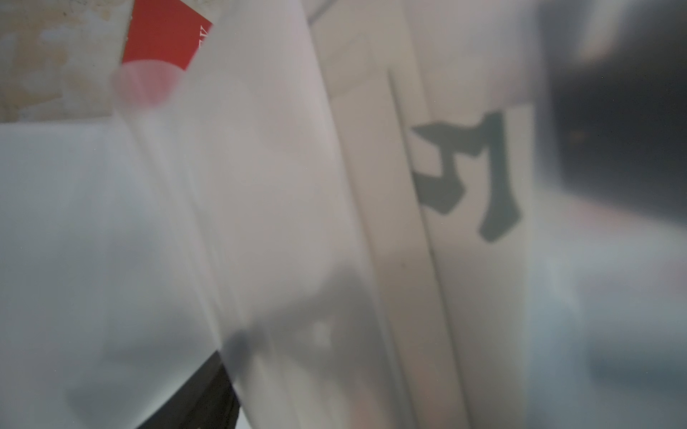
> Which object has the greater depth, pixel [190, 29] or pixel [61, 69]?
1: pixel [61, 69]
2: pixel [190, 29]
2
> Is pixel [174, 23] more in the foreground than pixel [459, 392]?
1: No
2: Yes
1
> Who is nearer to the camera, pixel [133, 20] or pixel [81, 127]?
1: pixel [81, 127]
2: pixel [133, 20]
1
